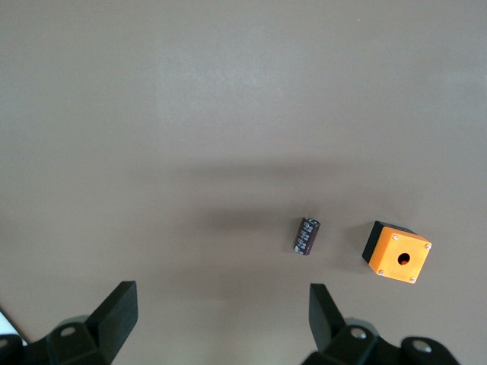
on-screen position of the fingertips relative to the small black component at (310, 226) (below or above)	below
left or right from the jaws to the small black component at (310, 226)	right
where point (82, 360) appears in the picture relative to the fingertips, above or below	below
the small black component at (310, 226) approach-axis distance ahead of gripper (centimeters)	35
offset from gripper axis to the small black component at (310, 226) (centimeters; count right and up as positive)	[13, -6]
